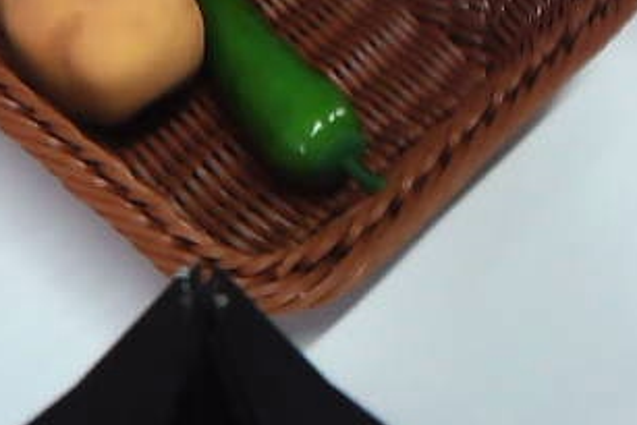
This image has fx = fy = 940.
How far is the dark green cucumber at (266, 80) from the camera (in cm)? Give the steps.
Physical size ≈ 3.0 cm
Edges: (231, 111), (298, 53)
Size in pixels = √((298 - 231)² + (111 - 53)²) = 89 px
Depth = focal length × physical size / size in pixels = 940 × 3.0 / 89 = 31.7 cm
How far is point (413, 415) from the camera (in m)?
0.281
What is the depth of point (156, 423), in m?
0.089
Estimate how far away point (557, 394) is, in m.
0.283
